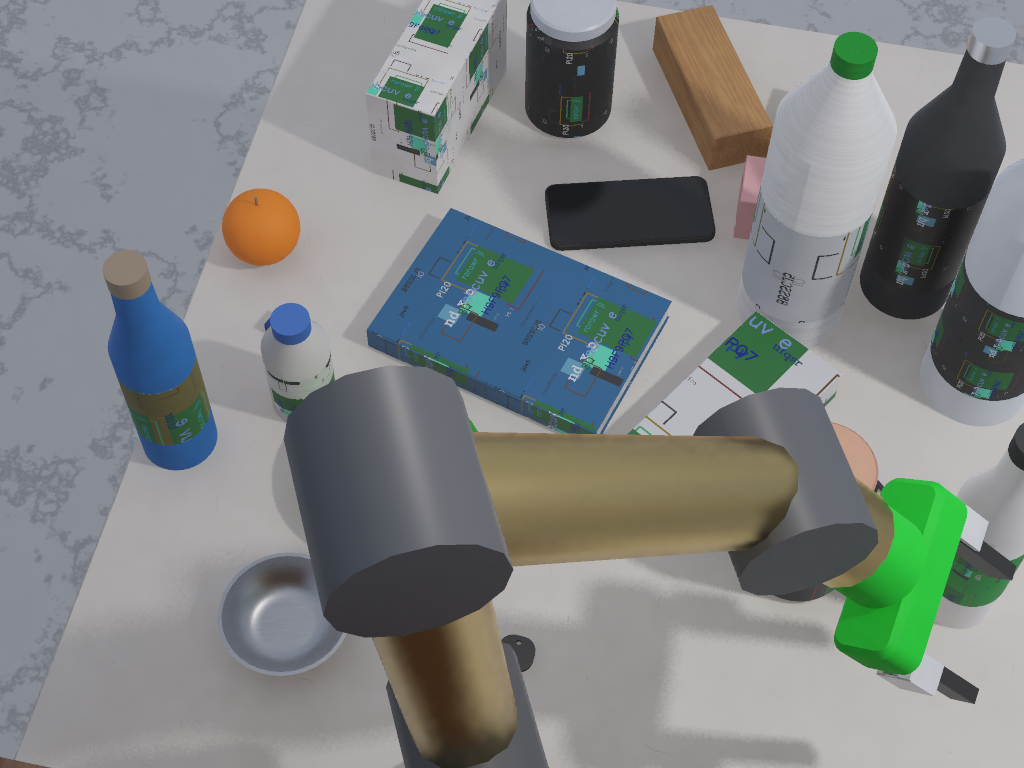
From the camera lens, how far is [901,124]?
150.0 centimetres

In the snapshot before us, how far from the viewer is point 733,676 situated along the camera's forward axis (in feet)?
3.988

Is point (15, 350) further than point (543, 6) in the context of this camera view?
Yes

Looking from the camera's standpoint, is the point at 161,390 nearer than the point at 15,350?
Yes

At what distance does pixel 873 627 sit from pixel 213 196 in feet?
5.674

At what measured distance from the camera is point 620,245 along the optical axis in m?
1.420

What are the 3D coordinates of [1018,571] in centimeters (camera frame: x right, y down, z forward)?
(38.8, 14.4, 126.3)

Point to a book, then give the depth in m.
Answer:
(520, 325), 1.351 m

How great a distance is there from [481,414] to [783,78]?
1.504ft

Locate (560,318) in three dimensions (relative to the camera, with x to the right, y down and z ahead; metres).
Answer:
(0.040, -0.054, 1.355)

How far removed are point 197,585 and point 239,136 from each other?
1.458 metres

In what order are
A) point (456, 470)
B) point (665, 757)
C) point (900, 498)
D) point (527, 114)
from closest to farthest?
point (456, 470) < point (900, 498) < point (665, 757) < point (527, 114)

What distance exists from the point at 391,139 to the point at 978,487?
0.586 meters

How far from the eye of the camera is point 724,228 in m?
1.436

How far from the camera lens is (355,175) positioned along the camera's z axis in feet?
4.804

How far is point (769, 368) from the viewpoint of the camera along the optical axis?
1315 millimetres

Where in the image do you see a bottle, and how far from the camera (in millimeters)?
(818, 194), 1197 millimeters

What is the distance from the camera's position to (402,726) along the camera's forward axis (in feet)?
3.216

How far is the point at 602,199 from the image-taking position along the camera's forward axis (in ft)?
4.729
